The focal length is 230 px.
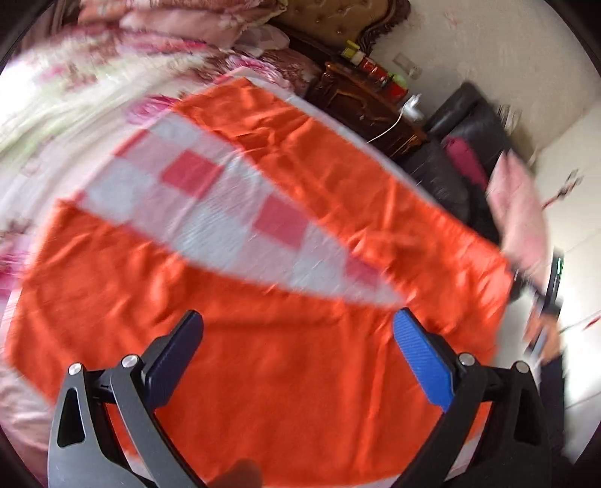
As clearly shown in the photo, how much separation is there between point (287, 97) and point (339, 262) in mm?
337

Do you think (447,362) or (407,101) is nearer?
(447,362)

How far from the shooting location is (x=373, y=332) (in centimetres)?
23.9

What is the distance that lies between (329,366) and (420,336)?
0.469 feet

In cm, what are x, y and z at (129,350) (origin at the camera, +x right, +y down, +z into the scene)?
(-13.3, 8.1, 13.1)

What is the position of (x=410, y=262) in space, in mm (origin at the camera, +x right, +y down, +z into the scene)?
(169, 23, 324)

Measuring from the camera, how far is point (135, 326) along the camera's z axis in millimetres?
141

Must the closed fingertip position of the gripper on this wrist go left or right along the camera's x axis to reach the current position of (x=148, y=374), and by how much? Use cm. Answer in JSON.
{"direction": "left", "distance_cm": 5.4}

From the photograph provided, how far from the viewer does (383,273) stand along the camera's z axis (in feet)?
0.968

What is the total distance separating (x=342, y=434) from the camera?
6.91 inches

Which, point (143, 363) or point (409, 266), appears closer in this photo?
point (143, 363)

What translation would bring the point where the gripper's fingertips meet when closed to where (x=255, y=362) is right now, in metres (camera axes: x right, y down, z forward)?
(-0.036, 0.063, 0.046)

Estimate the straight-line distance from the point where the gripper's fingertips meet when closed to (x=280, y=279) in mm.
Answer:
95

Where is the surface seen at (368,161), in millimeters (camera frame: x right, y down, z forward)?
(130, -161, 404)

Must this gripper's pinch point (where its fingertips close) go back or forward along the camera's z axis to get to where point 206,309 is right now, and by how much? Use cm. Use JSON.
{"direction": "forward", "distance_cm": 4.4}

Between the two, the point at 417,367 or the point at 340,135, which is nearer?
the point at 417,367

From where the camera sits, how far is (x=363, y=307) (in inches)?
9.92

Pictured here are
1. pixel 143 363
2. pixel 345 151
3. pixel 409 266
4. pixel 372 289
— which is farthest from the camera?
pixel 345 151

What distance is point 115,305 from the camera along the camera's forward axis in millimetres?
139

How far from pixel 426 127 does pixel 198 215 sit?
4.231 ft

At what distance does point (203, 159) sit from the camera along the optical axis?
23.9 centimetres

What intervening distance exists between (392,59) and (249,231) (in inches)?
55.57

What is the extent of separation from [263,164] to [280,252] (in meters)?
0.117

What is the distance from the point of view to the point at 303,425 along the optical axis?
6.59 inches

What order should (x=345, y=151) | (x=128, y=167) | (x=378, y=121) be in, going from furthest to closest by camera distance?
(x=378, y=121)
(x=345, y=151)
(x=128, y=167)

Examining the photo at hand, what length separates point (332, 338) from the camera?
0.711ft

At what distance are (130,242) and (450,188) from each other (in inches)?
35.08
